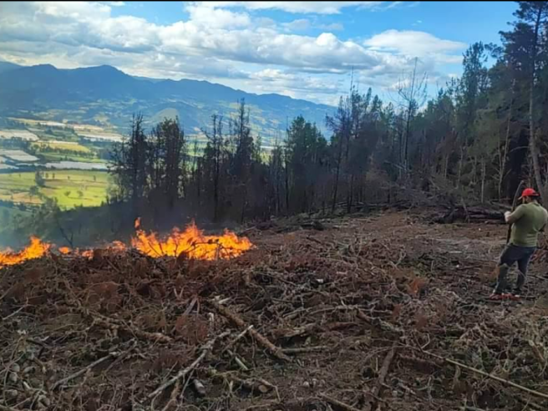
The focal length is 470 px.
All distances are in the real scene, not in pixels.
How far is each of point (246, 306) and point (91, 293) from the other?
6.57 ft

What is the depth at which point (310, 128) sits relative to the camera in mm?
40627

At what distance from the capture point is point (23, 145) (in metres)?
16.0

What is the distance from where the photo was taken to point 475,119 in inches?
1163

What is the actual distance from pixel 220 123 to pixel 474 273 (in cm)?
2560

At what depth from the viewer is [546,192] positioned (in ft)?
58.3

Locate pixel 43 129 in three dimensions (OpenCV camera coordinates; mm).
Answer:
(-8198, -2683, 16434)

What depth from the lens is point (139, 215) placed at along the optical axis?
22140 millimetres

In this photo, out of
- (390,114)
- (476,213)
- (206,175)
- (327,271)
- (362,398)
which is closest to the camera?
(362,398)

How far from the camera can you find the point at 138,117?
23635mm

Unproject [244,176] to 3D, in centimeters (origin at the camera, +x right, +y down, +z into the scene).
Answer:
(-199, -193, 3122)

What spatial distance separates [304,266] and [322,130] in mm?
32923

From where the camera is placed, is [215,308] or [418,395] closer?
[418,395]

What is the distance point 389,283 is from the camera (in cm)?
679

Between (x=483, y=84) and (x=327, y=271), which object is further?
(x=483, y=84)

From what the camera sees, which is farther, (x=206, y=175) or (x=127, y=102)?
(x=206, y=175)

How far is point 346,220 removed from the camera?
17.5 meters

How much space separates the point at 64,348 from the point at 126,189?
18.6 meters

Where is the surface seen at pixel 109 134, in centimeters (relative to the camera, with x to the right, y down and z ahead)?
(-754, -326, 2118)

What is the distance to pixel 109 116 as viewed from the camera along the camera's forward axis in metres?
20.3

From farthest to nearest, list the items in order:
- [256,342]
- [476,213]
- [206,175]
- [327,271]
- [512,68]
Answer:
[206,175] > [512,68] > [476,213] > [327,271] > [256,342]

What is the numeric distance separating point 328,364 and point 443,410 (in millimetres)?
1147

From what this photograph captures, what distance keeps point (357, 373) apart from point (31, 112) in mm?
15093
